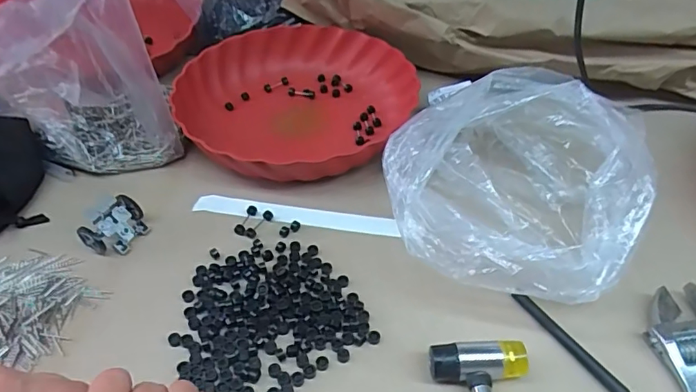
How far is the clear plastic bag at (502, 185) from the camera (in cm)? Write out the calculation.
Opposite edges: (383, 176), (655, 176)
Real span ~ 22.2 cm
Span in the image = 655 - 383 = 272 px
Focal length ~ 520 px
Depth = focal length * real span / span in the image = 520 * 22.2 / 272 = 42.4 cm
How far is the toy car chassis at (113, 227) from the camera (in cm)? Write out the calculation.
Opposite edges: (86, 246), (137, 202)
Real span ~ 5.6 cm
Span in the image = sqrt((137 - 86)**2 + (246 - 202)**2) = 67 px
Depth = focal length * real span / span in the image = 520 * 5.6 / 67 = 43.5 cm
